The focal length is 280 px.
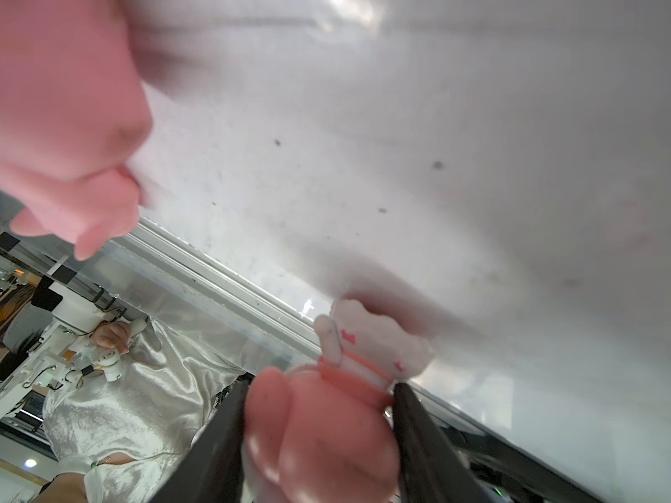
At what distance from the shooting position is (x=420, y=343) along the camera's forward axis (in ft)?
0.284

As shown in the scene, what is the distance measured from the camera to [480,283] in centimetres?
6.7

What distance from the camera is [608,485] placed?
154 mm

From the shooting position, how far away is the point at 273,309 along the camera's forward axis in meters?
0.155

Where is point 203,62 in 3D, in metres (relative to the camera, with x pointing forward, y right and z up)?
(0.047, -0.024, 0.031)

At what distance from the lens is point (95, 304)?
67.3cm

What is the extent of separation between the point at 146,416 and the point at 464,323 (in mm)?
884

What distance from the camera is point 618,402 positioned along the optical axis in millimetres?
86

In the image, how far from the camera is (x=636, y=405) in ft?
0.273

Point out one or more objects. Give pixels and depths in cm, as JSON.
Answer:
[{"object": "pink-and-white figurine", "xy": [331, 426], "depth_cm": 7.3}]

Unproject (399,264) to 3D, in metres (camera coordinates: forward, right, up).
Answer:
(0.073, 0.016, -0.003)

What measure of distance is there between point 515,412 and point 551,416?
0.014 m

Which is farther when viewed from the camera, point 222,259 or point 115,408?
point 115,408

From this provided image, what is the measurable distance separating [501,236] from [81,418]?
99.4 centimetres

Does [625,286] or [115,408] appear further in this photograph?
[115,408]

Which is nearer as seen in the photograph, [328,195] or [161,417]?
[328,195]

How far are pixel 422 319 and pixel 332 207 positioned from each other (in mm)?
49

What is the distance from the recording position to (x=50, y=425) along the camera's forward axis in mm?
690
